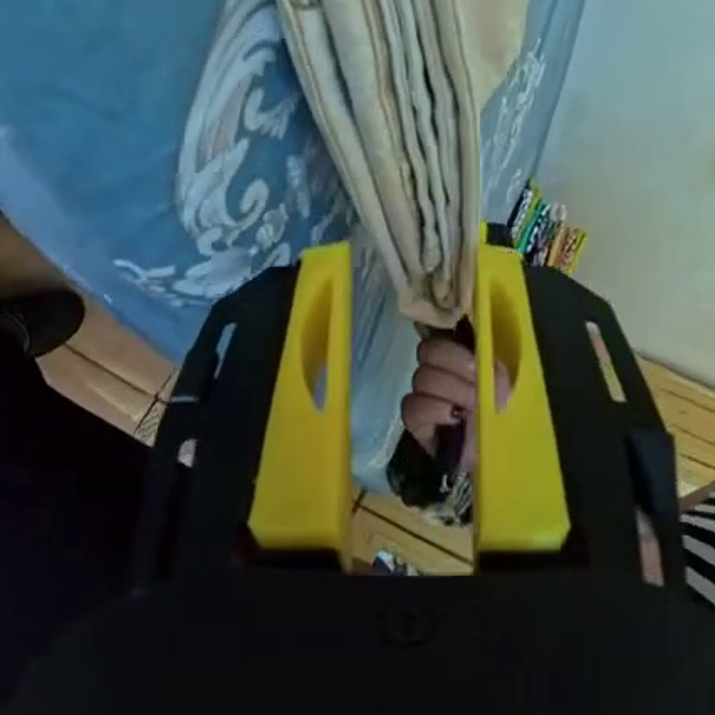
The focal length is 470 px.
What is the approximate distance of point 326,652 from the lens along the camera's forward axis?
0.052 m

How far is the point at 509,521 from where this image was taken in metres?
0.068

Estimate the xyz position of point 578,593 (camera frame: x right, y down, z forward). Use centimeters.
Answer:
(2.7, 3.1, 5.3)

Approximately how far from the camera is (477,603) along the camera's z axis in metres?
0.055

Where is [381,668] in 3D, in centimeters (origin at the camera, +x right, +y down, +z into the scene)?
(0.2, 3.7, 5.0)

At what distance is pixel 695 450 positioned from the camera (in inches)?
71.95

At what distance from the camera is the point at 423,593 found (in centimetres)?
5.6

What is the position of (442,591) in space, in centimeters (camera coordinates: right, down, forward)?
(1.0, 3.0, 5.6)

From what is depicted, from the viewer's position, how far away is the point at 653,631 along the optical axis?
48 mm

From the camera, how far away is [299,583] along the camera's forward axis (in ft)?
0.193

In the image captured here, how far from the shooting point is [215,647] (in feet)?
0.175

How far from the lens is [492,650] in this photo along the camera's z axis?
0.050 metres
